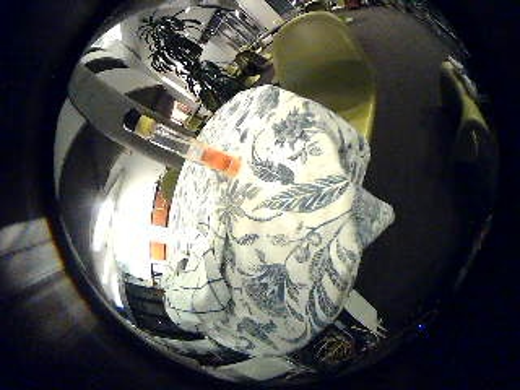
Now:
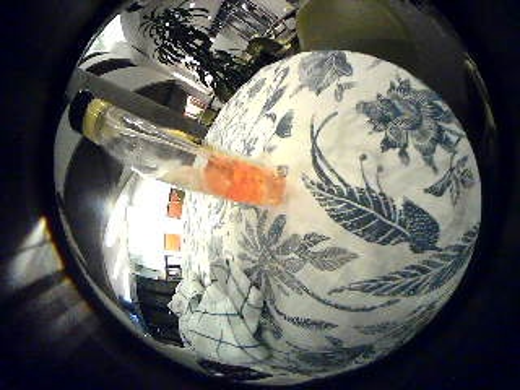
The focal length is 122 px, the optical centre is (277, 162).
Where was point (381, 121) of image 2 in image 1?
[278, 131]
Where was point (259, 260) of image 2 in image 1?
[226, 208]
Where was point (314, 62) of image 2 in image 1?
[265, 96]
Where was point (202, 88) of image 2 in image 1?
[189, 95]
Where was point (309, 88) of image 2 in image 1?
[258, 114]
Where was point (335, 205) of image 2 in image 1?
[256, 169]
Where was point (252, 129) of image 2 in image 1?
[228, 137]
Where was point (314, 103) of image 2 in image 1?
[258, 123]
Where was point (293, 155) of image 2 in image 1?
[245, 150]
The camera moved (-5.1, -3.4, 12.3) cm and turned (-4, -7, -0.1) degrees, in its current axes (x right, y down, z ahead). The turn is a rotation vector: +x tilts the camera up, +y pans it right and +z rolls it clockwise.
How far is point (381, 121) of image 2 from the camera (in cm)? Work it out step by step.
Match in image 1: (278, 131)
Lens distortion: too large to triangulate
Depth ≈ 7.0 cm
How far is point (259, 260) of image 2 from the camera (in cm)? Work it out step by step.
Match in image 1: (226, 208)
Lens distortion: too large to triangulate
Depth ≈ 10.6 cm
